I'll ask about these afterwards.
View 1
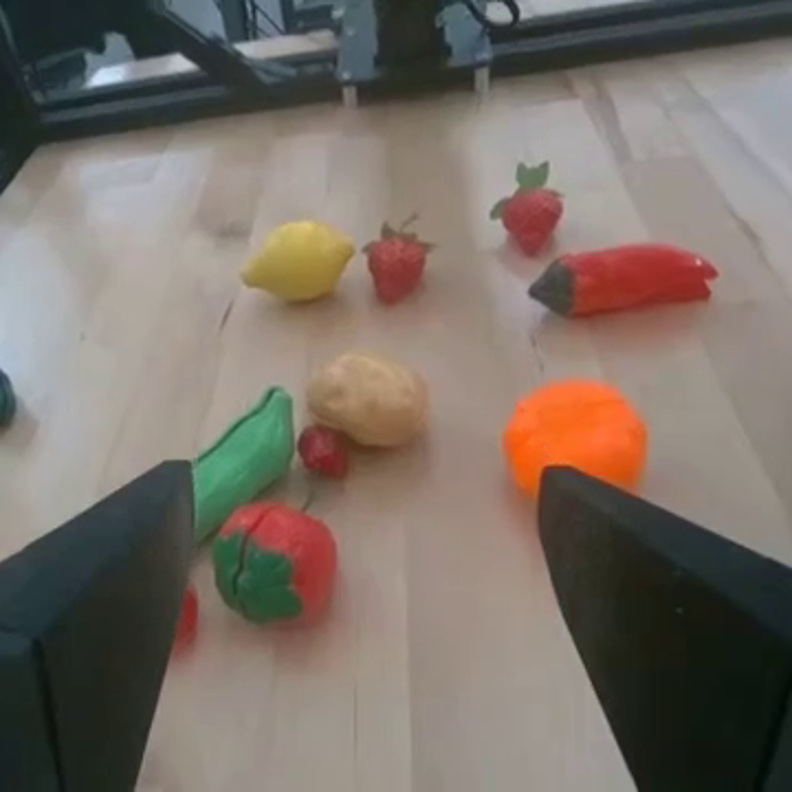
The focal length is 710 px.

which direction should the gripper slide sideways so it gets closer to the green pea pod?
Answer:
left
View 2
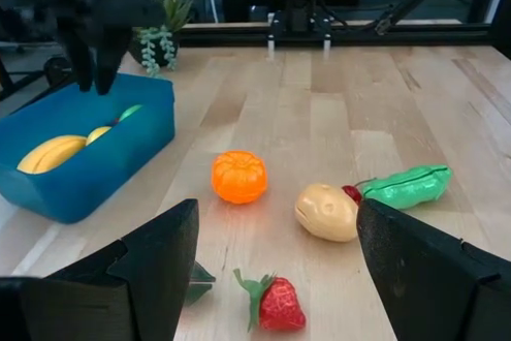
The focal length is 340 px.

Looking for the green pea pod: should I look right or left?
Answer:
right
